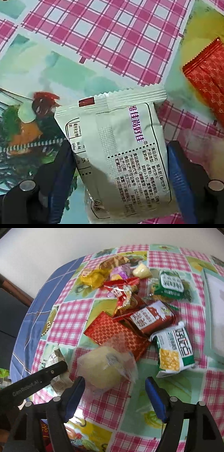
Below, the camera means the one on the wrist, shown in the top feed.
Input: How far into the scene is the table seen at x=113, y=16, counting from the camera? (in mm) Digits only.
Output: 167
Input: What's the flat white sachet seen at x=120, y=158's width? (in mm) Digits only.
Output: 48
